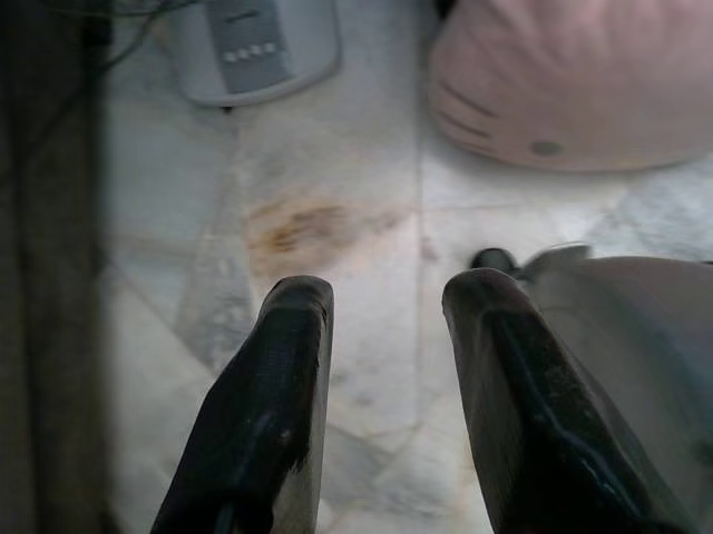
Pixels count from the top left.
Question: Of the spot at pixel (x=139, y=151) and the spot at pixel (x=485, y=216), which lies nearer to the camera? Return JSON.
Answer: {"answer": "spot at pixel (x=485, y=216)"}

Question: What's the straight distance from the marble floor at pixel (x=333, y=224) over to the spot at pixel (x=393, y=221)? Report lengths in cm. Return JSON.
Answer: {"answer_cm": 8.6}

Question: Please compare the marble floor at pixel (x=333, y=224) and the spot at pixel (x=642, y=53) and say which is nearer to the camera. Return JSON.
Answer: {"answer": "spot at pixel (x=642, y=53)"}

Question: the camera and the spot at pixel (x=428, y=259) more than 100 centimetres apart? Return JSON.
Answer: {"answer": false}

